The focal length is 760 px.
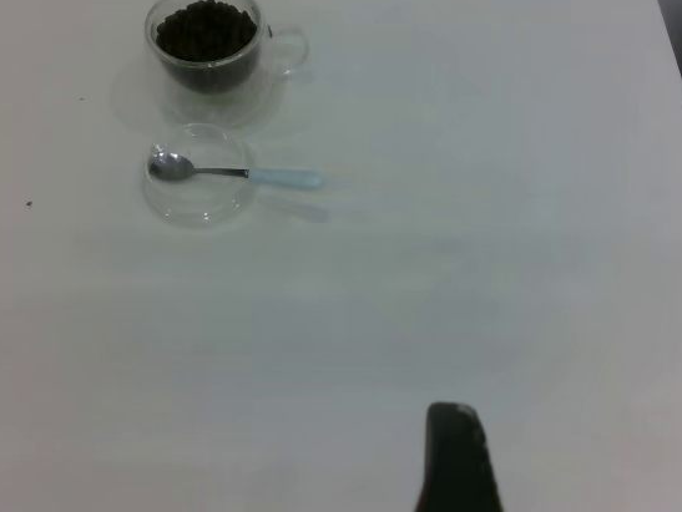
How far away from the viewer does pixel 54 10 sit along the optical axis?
0.66m

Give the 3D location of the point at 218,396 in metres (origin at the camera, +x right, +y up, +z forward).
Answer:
(-0.078, -0.090, 0.483)

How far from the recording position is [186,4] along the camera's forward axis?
1.868 ft

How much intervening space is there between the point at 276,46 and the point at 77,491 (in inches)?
15.05

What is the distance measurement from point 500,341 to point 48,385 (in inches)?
11.58

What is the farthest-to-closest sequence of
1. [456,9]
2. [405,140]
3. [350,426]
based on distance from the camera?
[456,9] > [405,140] > [350,426]

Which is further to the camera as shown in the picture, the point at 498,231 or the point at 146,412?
the point at 498,231

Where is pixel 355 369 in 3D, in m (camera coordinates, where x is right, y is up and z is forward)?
(0.010, -0.074, 0.493)

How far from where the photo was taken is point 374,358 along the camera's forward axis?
0.50 m

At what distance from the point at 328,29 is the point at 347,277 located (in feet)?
0.80

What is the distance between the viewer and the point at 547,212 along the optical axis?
21.87 inches

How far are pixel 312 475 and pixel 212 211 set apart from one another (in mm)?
206

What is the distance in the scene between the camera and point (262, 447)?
1.530ft

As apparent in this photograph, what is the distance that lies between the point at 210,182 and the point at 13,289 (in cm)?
15.7

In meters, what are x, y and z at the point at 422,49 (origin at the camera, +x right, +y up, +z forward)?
(0.068, 0.174, 0.638)

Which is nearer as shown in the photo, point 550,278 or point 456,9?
point 550,278

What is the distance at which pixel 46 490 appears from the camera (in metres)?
0.45

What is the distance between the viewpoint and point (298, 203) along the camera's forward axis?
559mm

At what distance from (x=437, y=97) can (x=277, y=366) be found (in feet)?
0.85

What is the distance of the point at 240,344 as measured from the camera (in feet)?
1.64

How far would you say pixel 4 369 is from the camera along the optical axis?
1.613 feet

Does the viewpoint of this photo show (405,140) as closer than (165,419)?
No

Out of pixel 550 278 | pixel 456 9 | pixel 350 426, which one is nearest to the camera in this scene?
pixel 350 426
